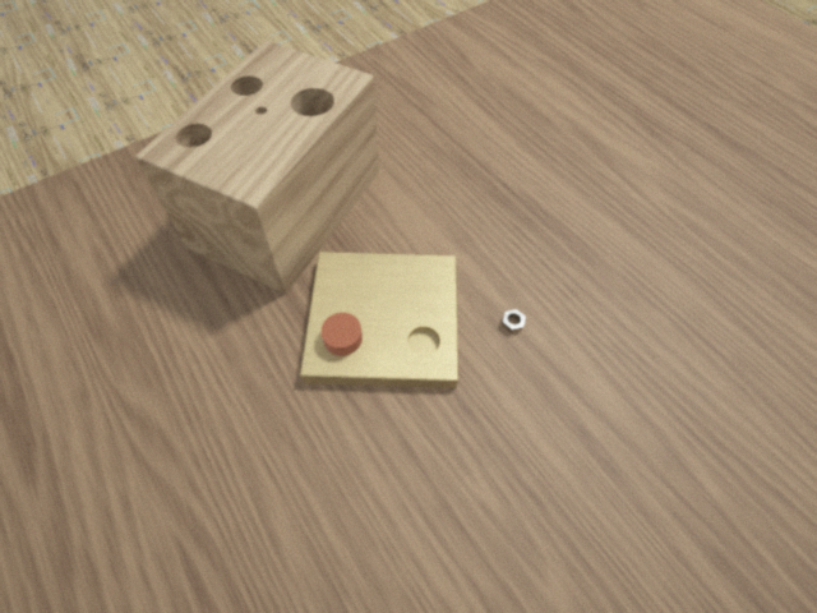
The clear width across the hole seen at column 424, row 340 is 0.015 m.
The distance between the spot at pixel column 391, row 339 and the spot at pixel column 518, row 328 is 0.062 m.
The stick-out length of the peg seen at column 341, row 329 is 0.008 m.
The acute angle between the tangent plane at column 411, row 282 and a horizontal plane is 0 degrees.
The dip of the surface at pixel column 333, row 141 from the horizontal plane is 90 degrees.
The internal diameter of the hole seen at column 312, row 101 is 0.021 m.
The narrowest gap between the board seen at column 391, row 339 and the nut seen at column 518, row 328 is 0.022 m.
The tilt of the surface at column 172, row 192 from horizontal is 90 degrees.
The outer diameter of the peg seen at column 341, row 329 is 0.018 m.
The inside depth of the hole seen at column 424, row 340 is 0.005 m.
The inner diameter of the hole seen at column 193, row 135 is 0.016 m.
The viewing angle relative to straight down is 32 degrees.
